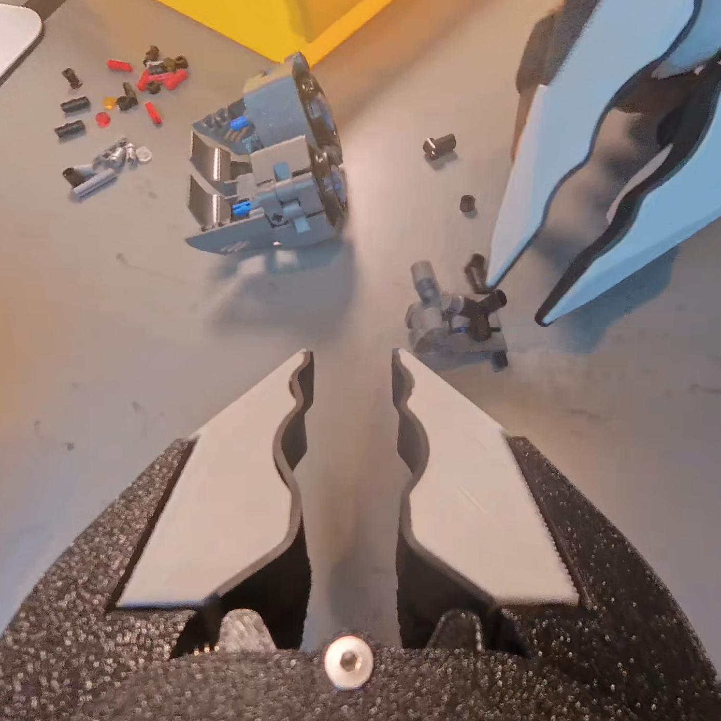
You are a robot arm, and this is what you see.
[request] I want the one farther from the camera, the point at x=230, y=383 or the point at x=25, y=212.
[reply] The point at x=25, y=212 is farther.
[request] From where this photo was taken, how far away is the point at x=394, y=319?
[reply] Looks like 193 millimetres.
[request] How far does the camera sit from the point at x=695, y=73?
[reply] The depth is 166 millimetres.
